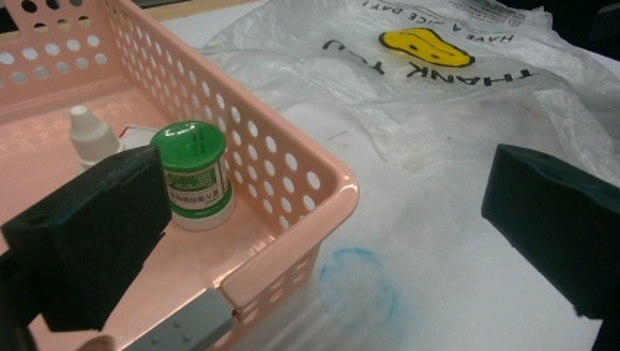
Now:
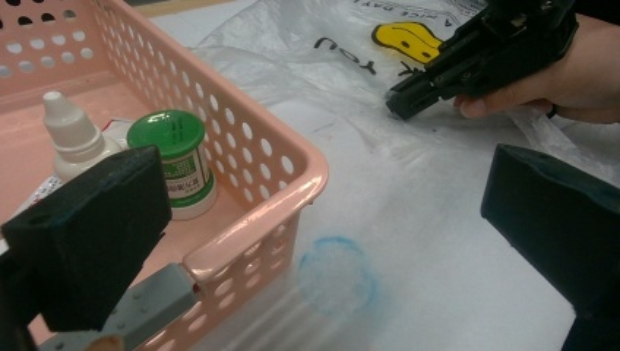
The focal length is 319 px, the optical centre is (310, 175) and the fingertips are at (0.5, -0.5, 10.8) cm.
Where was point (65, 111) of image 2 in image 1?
[91, 126]
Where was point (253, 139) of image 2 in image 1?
[277, 153]
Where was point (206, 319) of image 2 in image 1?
[231, 335]
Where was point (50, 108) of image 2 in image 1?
[77, 123]
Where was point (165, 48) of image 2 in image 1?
[184, 58]
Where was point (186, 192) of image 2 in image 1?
[206, 203]
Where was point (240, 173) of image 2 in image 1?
[260, 184]
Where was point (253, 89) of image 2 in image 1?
[265, 94]
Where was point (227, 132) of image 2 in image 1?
[248, 144]
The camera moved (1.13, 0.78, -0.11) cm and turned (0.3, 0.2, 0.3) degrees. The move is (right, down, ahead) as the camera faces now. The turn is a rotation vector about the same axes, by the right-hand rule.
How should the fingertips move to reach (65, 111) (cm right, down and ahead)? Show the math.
Same point in image 1: (91, 126)
Lens distortion: small
Corrected for the turn = (91, 126) rotated by (-0.3, -0.2, -0.3) degrees = (89, 129)
Parallax in x = 89 - 65 = 24 px
Pixels from centre = 89 - 310 = -221 px
Depth = (focal length · move right - pixels from centre · move ahead) / parallax = (319 · 1.13 - (-221) · (-0.11)) / 24 = (360.47 - 24.31) / 24 = 336.16 / 24 = 14.0 cm
Right of the camera ≈ -10.9 cm
Down from the camera ≈ -2.9 cm
Offset = (right, down, depth) - fingertips = (-10.9, -2.9, 14.0) - (0.5, -0.5, 10.8) = (-11.4, -2.4, 3.2) cm
Between the fingers? no
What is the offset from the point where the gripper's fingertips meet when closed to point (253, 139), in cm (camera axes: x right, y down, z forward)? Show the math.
Same point in image 1: (277, 153)
Lens distortion: small
Corrected for the turn = (277, 153) rotated by (-0.3, -0.2, -0.3) degrees = (276, 155)
Parallax in x = 276 - 253 = 23 px
Pixels from centre = 276 - 310 = -34 px
Depth = (focal length · move right - pixels from centre · move ahead) / parallax = (319 · 1.13 - (-34) · (-0.11)) / 23 = (360.47 - 3.74) / 23 = 356.73 / 23 = 15.5 cm
Right of the camera = (x - centre x) · depth / focal length = (253 - 310) · 15.5 / 319 = -2.8 cm
Down from the camera = (y - centre y) · depth / focal length = (139 - 175) · 15.5 / 319 = -1.7 cm
Offset = (right, down, depth) - fingertips = (-2.8, -1.7, 15.5) - (0.5, -0.5, 10.8) = (-3.3, -1.2, 4.7) cm
Between the fingers? no
